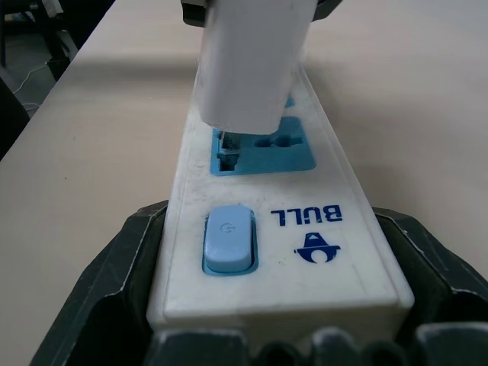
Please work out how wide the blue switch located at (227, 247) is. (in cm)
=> 1.1 centimetres
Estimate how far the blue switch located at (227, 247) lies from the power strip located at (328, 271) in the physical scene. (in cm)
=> 2.2 centimetres
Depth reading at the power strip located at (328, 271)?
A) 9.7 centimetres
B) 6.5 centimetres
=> B
